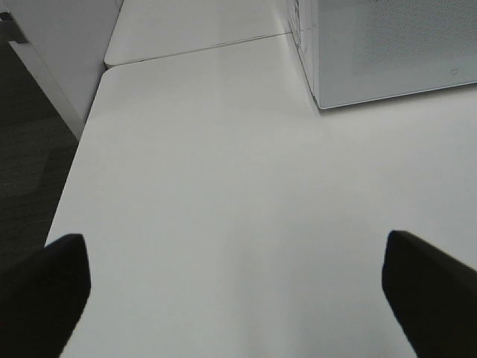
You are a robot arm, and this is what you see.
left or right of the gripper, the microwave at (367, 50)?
right
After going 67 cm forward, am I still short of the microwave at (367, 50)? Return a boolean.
False
